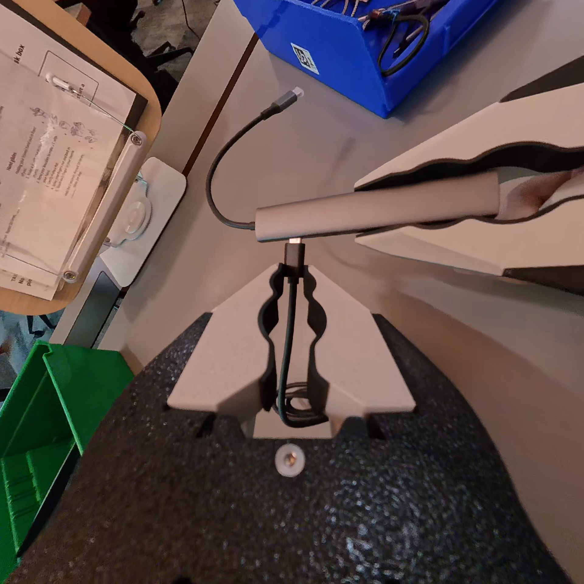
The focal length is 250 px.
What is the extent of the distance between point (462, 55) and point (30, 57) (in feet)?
1.455

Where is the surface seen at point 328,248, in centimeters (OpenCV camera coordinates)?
(4.0, -4.7, 26.8)

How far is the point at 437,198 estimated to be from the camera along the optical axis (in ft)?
0.369

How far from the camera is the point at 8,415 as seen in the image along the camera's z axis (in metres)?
0.341

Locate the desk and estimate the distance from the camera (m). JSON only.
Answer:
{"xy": [316, 151], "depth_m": 0.301}

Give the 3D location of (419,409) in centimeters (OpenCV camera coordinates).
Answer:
(3.3, 3.0, 6.4)

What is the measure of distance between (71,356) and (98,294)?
0.596 ft

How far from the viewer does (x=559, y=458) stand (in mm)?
160

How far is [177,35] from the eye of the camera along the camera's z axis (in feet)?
7.033

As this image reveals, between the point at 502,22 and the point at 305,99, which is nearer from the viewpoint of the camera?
the point at 502,22

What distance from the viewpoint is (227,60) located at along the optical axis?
42.9 cm

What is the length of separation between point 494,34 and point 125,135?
40.7 centimetres

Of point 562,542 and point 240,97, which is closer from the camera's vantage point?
point 562,542

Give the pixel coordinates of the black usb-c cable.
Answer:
[289, 331]

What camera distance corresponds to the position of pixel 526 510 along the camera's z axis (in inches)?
6.44

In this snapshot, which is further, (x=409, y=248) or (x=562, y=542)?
(x=562, y=542)

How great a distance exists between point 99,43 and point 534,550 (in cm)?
48.0

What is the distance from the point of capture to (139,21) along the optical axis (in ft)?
8.479

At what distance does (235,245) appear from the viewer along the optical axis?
33.4 cm
